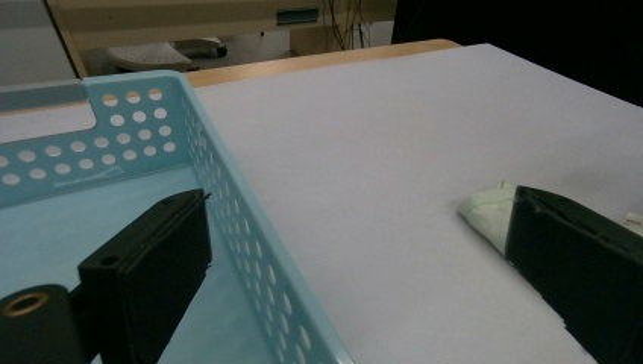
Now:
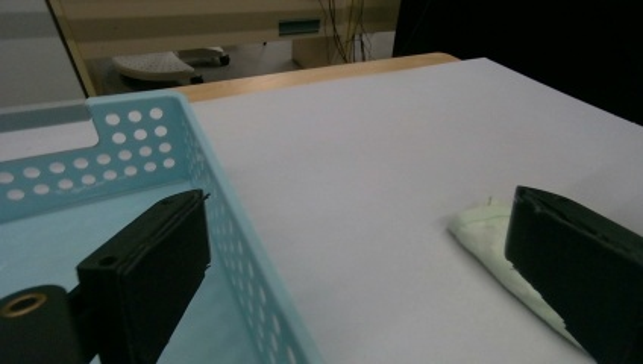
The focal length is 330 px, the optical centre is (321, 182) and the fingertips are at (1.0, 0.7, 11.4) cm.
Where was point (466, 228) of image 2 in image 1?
[479, 210]
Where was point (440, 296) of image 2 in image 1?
[453, 280]
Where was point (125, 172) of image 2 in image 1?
[124, 156]
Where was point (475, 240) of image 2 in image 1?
[487, 222]
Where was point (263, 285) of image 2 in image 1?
[274, 267]
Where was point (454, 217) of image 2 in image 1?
[465, 199]
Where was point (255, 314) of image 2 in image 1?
[264, 298]
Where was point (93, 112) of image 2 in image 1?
[89, 93]
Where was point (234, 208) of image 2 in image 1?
[241, 188]
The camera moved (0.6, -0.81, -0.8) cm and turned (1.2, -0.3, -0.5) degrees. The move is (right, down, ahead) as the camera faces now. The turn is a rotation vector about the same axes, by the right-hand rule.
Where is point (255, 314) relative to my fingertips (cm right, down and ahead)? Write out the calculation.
Match in image 1: (264, 298)
Lens distortion: small
Without the rotation = (264, 298) rotated by (-1.2, 0.3, 0.5) degrees = (264, 305)
Shift in x = 264 - 255 = 9 px, too small to triangulate
Depth ≈ 17.1 cm
Right of the camera = (x - centre x) · depth / focal length = (255 - 321) · 17.1 / 330 = -3.4 cm
Down from the camera = (y - centre y) · depth / focal length = (314 - 182) · 17.1 / 330 = 6.8 cm
From the fingertips = (right, down, depth) - fingertips = (-3.4, 6.8, 17.1) - (1.0, 0.7, 11.4) = (-4.4, 6.1, 5.7) cm
Between the fingers? no
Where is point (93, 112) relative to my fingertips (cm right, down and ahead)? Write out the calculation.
Match in image 1: (89, 93)
Lens distortion: small, but the shift is too small to rely on once the turn is undone
Depth ≈ 23.6 cm
Right of the camera ≈ -16.5 cm
Down from the camera ≈ -5.0 cm
From the fingertips = (right, down, depth) - fingertips = (-16.5, -5.0, 23.6) - (1.0, 0.7, 11.4) = (-17.5, -5.7, 12.2) cm
Between the fingers? no
